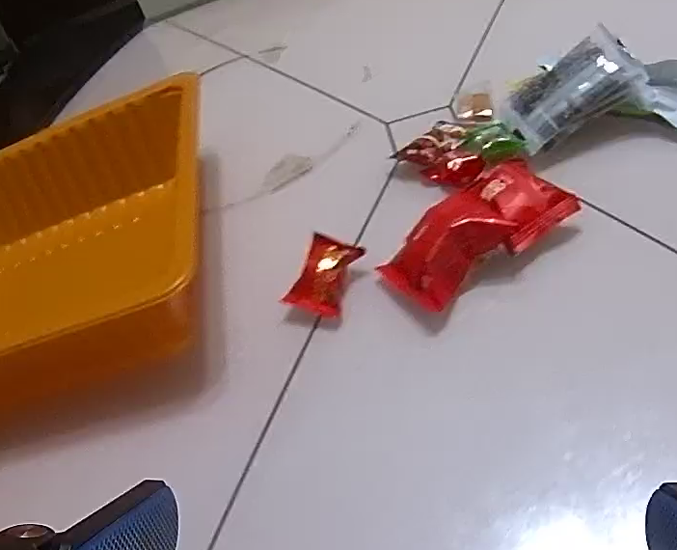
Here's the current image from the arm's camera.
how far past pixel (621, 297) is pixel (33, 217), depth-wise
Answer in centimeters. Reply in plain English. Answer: Pixel (33, 217) is 17.7 cm farther back.
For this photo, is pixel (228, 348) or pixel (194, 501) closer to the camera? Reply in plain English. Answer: Pixel (194, 501) is closest.
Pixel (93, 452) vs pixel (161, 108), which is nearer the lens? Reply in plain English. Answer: Pixel (93, 452), it seems.
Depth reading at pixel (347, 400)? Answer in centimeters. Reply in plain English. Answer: It's about 34.1 cm away.
